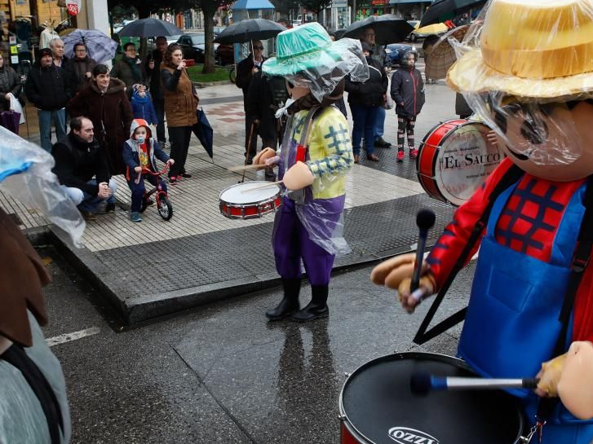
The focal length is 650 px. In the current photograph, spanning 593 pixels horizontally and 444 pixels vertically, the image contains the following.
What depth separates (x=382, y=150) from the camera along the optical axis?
1016cm

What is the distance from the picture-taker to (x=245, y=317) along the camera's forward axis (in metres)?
4.64

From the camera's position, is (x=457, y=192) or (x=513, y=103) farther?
(x=457, y=192)

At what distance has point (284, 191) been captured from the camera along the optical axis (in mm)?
4193

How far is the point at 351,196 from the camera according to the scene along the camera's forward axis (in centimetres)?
754

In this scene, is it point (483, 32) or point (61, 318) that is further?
point (61, 318)

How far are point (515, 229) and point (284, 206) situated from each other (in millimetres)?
2332

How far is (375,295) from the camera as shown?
4.96 meters

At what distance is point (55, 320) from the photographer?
4.68 meters

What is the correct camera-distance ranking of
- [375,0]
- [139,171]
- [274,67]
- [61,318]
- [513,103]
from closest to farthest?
[513,103], [274,67], [61,318], [139,171], [375,0]

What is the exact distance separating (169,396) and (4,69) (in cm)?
705

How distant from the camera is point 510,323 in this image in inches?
80.8

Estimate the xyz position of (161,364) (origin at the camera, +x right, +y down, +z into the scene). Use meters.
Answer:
(-0.84, 0.88, 4.00)

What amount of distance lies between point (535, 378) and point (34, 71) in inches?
353

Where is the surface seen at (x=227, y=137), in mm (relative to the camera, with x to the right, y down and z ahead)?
(-1236, -1511, 11508)

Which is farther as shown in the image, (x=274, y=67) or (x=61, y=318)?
(x=61, y=318)

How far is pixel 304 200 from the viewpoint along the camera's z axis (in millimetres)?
4104

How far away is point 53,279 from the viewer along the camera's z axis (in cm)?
540

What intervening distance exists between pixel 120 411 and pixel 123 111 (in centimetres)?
488

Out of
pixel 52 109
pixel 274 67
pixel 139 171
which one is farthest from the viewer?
pixel 52 109

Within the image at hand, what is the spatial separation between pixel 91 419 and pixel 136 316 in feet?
3.99

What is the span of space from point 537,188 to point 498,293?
359mm

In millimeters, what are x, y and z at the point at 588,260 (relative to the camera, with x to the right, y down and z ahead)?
(854, 112, 1927)
